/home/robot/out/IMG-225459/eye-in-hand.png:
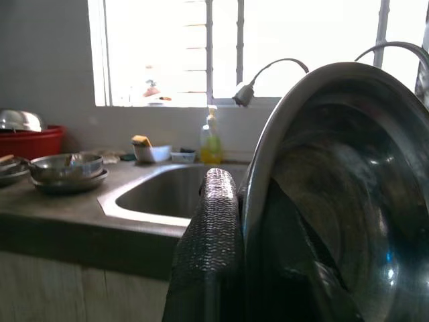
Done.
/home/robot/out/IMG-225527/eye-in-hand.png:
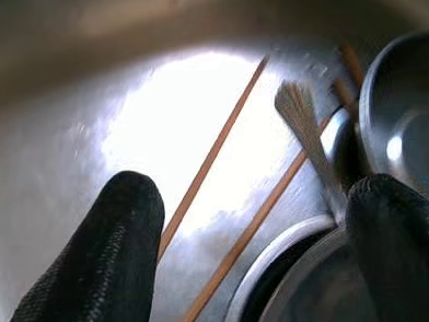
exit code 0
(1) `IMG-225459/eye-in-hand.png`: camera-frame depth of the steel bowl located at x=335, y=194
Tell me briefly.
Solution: Approximately 0.156 meters.
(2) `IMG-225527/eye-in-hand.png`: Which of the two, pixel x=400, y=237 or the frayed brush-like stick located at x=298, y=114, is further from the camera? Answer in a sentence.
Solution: The frayed brush-like stick located at x=298, y=114 is farther.
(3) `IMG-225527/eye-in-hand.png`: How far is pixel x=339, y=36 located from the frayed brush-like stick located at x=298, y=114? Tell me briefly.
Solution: Roughly 0.072 meters in a straight line.
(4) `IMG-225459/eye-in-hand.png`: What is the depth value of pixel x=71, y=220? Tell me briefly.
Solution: Maybe 0.462 meters.
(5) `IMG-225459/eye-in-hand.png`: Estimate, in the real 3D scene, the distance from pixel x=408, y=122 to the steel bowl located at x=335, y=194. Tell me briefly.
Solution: Roughly 0.052 meters.
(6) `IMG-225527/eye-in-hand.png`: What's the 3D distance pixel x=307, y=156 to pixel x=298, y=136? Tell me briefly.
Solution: Around 0.014 meters.
